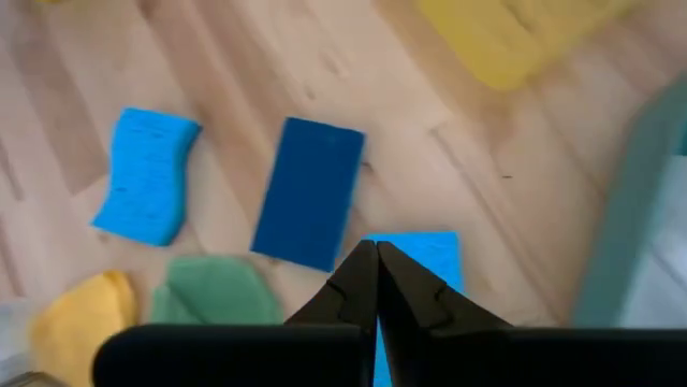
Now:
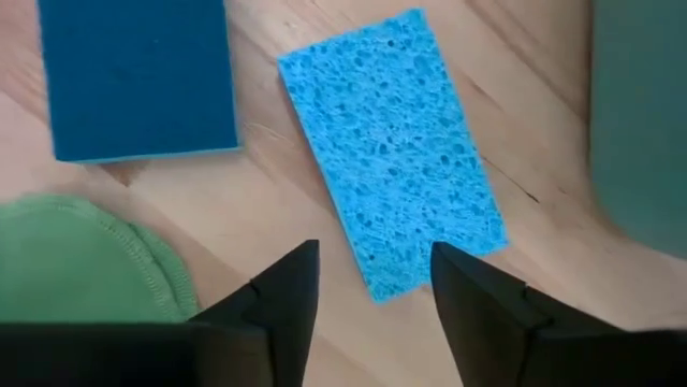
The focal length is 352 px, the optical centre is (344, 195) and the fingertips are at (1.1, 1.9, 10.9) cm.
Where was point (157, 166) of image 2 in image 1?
[289, 264]
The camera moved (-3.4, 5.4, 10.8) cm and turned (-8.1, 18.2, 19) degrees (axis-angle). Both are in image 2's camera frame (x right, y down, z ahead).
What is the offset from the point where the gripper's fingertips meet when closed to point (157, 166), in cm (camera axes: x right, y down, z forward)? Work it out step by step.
In image 1: (289, 264)
Lens distortion: small
With the camera's turn undone = (289, 264) rotated by (8.1, -18.2, -19) degrees = (189, 253)
Shift in y = 253 − 166 = 87 px
Pixels from centre = 253 − 195 = 58 px
Depth = (focal length × move down − pixels from centre × move ahead) / shift = (352 × 5.4 − 58 × 10.8) / 87 = (1900.8 − 626.4) / 87 = 1274.4 / 87 = 14.6 cm
Right of the camera = (x − centre x) × depth / focal length = (157 − 344) × 14.6 / 352 = -7.8 cm
Down from the camera = (y − centre y) × depth / focal length = (166 − 195) × 14.6 / 352 = -1.2 cm
From the fingertips = (right, down, depth) − fingertips = (-7.8, -1.2, 14.6) − (1.1, 1.9, 10.9) = (-8.9, -3.1, 3.7) cm
Between the fingers? no
